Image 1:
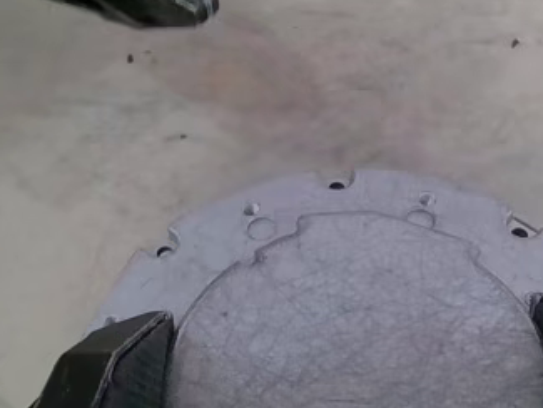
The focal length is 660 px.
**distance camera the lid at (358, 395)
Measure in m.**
0.089

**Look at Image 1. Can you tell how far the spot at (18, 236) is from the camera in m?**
0.158

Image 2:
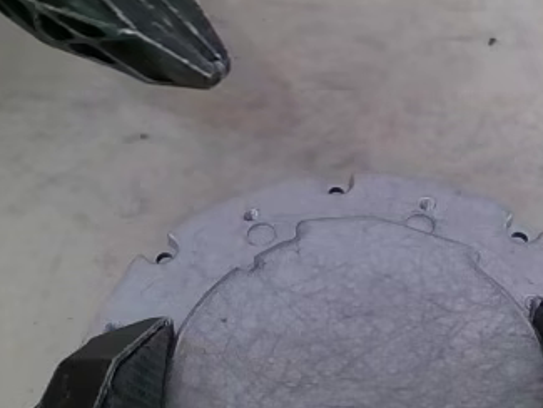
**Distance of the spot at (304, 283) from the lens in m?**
0.106

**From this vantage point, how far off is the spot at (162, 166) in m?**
0.176

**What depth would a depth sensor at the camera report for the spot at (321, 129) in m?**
0.181

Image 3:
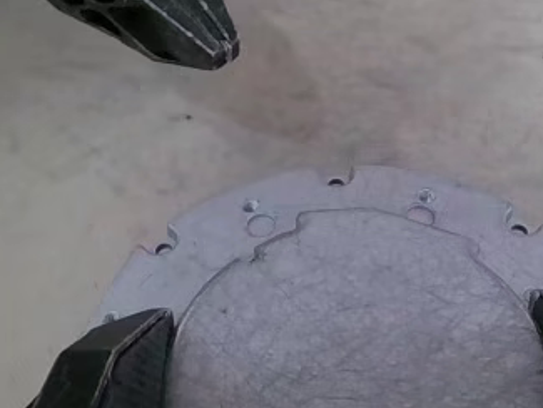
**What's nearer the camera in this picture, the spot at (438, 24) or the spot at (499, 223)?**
spot at (499, 223)

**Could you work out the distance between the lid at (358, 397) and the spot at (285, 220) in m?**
0.035

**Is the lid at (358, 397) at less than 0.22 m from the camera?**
Yes

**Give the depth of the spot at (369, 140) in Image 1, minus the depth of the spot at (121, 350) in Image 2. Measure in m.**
0.086

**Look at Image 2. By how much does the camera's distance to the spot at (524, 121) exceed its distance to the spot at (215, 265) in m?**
0.061

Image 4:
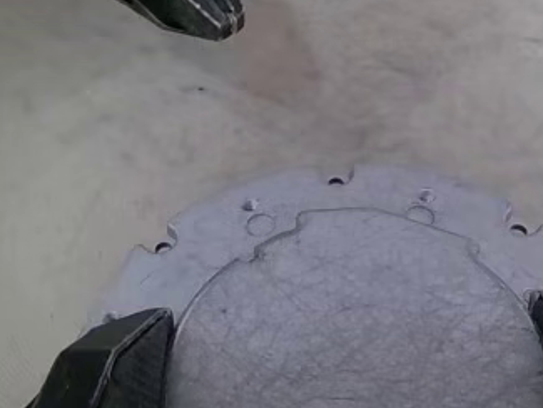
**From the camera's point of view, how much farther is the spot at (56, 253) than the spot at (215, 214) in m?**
0.035

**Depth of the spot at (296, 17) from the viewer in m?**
0.202

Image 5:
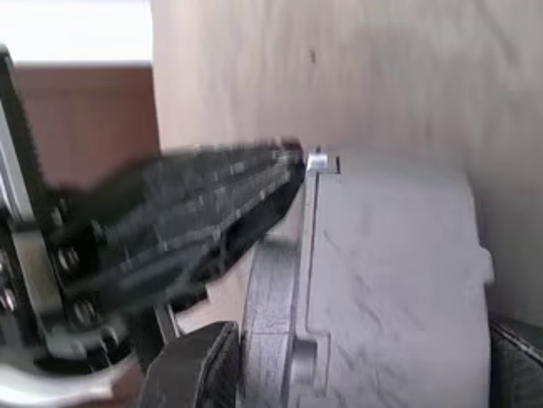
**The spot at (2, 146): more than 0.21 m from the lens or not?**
No

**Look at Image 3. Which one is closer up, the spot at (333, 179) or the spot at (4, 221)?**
spot at (333, 179)

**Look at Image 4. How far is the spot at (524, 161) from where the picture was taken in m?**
0.162

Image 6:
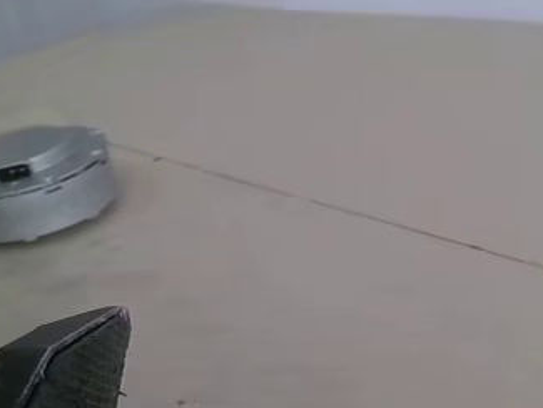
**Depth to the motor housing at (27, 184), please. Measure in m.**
0.333

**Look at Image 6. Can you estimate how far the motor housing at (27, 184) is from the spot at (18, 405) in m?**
0.286

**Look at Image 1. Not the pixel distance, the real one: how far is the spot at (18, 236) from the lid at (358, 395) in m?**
0.102

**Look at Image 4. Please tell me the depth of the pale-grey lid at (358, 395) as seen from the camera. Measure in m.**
0.091

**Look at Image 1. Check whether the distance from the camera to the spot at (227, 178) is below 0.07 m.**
No

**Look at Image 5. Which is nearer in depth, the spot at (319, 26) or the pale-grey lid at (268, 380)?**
pale-grey lid at (268, 380)

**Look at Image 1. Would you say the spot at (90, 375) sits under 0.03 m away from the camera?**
No

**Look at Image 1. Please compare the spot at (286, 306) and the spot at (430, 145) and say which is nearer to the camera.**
spot at (286, 306)

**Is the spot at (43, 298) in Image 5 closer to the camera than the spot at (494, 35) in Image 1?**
Yes

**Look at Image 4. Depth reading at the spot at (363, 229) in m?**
0.109

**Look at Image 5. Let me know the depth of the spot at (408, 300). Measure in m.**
0.090

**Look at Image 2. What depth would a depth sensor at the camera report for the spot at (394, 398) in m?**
0.091

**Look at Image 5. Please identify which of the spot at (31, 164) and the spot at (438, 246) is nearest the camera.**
spot at (438, 246)

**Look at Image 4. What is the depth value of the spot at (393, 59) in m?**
0.188

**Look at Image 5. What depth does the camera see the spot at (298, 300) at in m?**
0.090

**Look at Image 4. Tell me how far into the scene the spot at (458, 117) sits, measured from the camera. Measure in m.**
0.173

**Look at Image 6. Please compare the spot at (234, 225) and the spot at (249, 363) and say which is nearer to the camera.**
spot at (249, 363)

